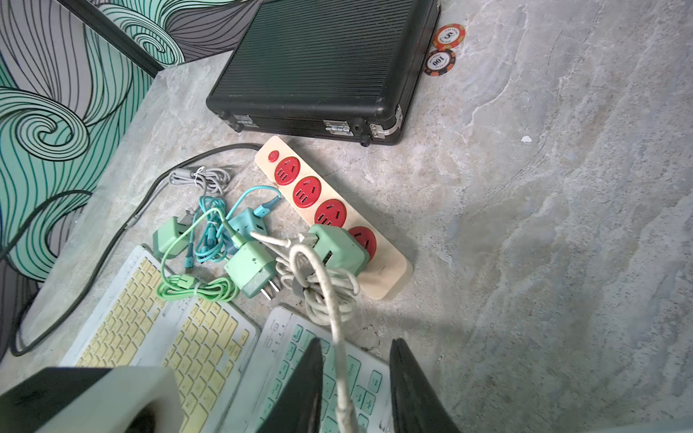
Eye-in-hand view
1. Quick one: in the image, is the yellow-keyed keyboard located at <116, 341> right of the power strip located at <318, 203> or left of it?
left
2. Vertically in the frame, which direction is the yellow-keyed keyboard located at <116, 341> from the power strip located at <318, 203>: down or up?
down
